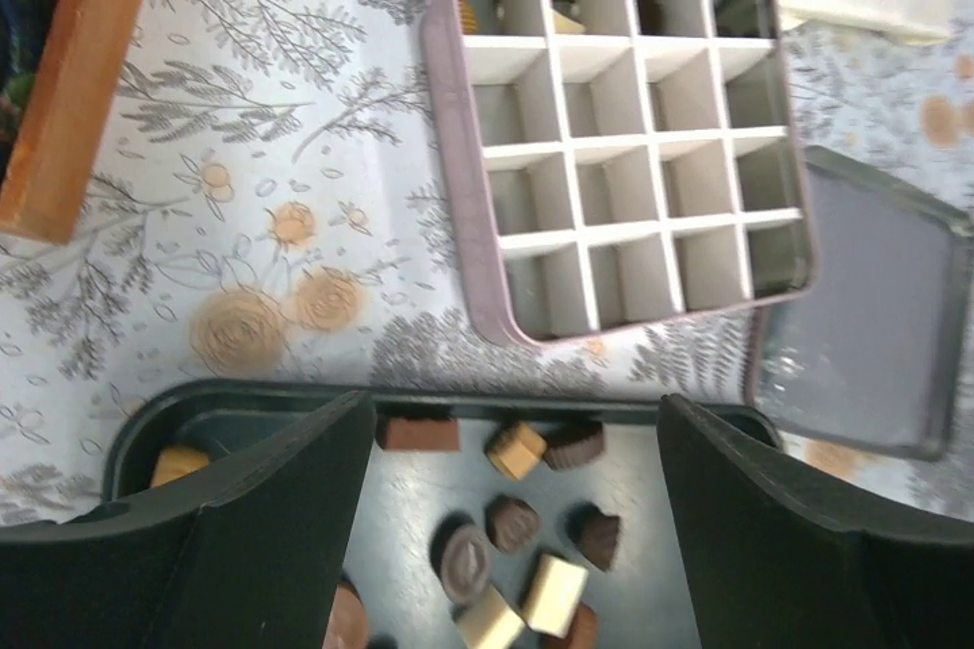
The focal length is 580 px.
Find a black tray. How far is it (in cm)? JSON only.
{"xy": [858, 365], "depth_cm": 39.5}
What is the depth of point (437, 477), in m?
0.292
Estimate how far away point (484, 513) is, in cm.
30.1
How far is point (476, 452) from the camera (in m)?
0.300
